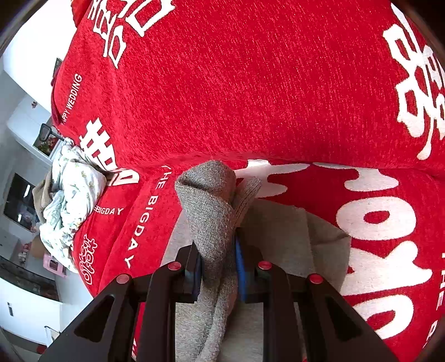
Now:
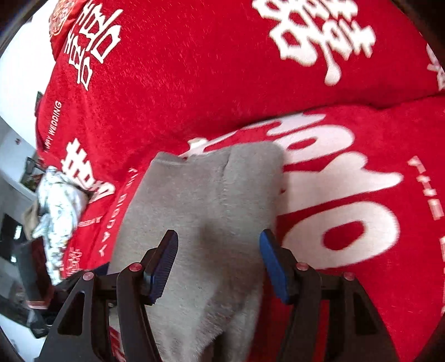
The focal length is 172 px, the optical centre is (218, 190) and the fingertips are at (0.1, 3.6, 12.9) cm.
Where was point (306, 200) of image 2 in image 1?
[366, 285]
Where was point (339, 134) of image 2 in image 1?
[406, 214]
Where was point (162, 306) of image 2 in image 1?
out of view
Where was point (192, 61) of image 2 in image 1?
[293, 75]
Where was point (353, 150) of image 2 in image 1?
[412, 239]
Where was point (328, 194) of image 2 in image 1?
[382, 283]
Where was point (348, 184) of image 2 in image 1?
[398, 275]
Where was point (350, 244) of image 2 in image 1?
[381, 328]
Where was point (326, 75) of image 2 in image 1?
[421, 151]
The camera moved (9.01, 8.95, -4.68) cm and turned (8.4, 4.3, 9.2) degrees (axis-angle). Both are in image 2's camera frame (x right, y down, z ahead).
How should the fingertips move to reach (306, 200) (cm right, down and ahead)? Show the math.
In image 1: (366, 285)
Lens distortion: too large to triangulate
Estimated depth ≈ 16.2 cm
Right of the camera ≈ 9.1 cm
Down from the camera ≈ 1.1 cm
From the fingertips = (right, down, depth) - fingertips = (9.1, 1.1, 16.2) - (0.1, 3.6, 12.9) = (9.0, -2.5, 3.3) cm
Between the fingers? no
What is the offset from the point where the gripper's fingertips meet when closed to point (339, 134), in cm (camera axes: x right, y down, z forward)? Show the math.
In image 1: (406, 214)
Lens distortion: too large to triangulate
Estimated depth ≈ 18.6 cm
Right of the camera ≈ 17.0 cm
Down from the camera ≈ -7.8 cm
From the fingertips = (right, down, depth) - fingertips = (17.0, -7.8, 18.6) - (0.1, 3.6, 12.9) = (16.9, -11.4, 5.7) cm
Between the fingers? no
